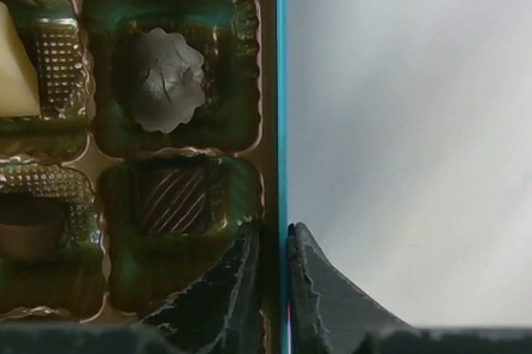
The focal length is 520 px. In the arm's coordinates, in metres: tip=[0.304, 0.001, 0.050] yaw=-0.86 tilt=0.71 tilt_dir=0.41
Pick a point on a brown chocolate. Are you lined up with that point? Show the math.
Brown chocolate: at (24, 217)
Going straight down, the gripper lands at: (245, 194)
Error right in the picture ≈ -0.070 m
Error up in the picture ≈ 0.003 m
Picture right, in the arm's axes = (cos(yaw), sin(yaw)) = (cos(-0.86), sin(-0.86)) = (0.652, -0.758)
Picture up, in the arm's axes = (-sin(yaw), cos(yaw)) = (0.758, 0.652)
Move = error right * picture right + error up * picture up = -0.070 * (0.652, -0.758) + 0.003 * (0.758, 0.652) = (-0.043, 0.055) m
Target = tip + move = (0.304, 0.001) + (-0.043, 0.055) = (0.261, 0.056) m
Length of the move = sqrt((-0.043)^2 + 0.055^2) = 0.070 m
Lined up (within 0.02 m)? 0.070 >= 0.02, so no
